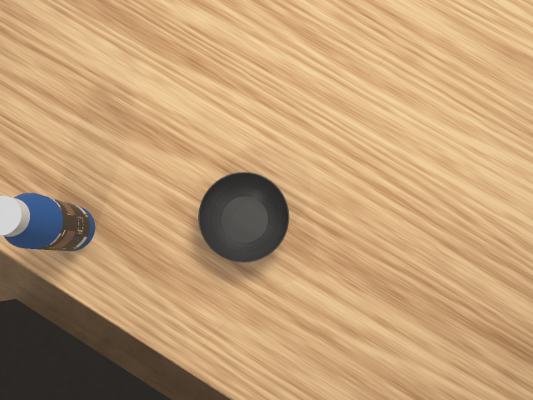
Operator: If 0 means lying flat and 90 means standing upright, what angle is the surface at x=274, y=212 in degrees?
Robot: Approx. 40 deg
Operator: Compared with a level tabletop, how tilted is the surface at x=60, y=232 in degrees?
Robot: Approx. 90 deg
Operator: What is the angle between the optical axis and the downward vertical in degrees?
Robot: Approx. 8 deg
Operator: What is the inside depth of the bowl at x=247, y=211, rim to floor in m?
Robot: Approx. 0.028 meters
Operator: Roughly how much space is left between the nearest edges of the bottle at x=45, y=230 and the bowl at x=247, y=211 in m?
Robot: Approx. 0.111 meters
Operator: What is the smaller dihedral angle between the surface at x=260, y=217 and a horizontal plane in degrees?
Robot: Approx. 0 deg
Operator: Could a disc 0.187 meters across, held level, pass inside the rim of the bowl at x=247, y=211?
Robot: No
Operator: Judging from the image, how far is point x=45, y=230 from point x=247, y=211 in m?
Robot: Approx. 0.190 meters
